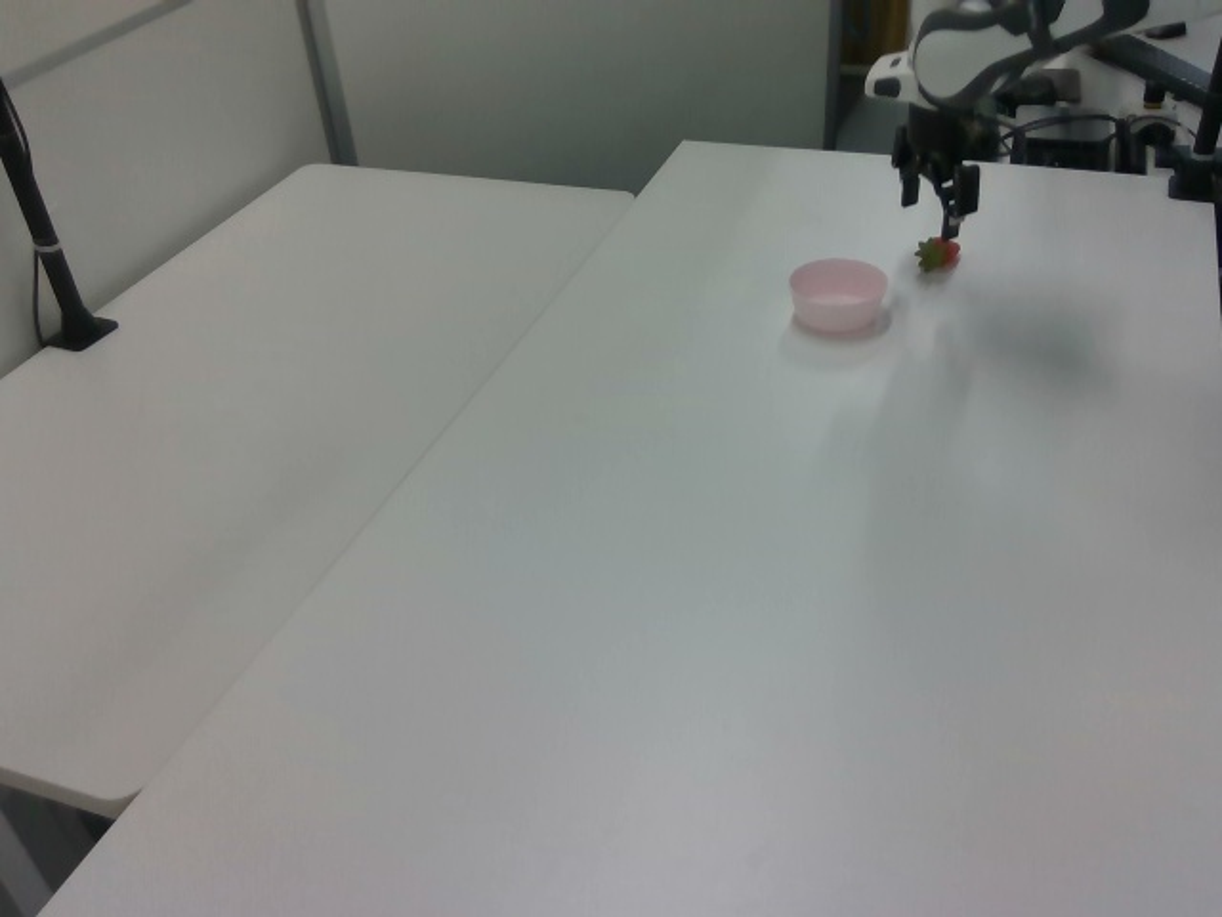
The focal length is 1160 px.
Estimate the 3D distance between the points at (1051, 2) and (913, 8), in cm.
23.2
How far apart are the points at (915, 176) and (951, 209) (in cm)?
10.1
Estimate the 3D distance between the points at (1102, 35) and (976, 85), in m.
0.13
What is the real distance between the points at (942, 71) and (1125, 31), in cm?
17.8
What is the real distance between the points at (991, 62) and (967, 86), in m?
0.04
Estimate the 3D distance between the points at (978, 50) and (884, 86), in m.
0.21
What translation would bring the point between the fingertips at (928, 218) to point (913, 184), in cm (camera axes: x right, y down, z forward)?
-1.6, -4.6, 1.2
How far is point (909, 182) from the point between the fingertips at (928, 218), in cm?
5.3
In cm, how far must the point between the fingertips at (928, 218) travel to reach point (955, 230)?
5.7
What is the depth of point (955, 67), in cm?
116.2
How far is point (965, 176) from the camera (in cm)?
135.6
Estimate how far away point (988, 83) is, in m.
1.16
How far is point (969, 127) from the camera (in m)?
1.36
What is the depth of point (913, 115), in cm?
135.9
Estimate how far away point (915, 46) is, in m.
1.20
